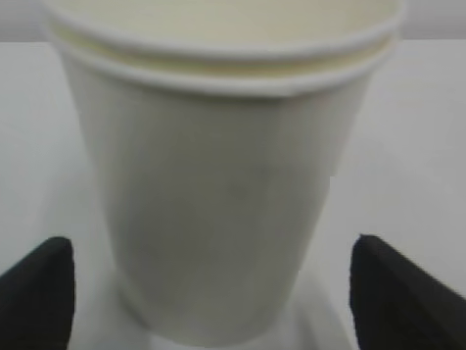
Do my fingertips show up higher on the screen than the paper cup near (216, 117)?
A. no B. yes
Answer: A
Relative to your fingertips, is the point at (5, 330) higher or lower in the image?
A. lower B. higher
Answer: A
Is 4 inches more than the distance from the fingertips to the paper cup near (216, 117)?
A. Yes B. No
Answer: A
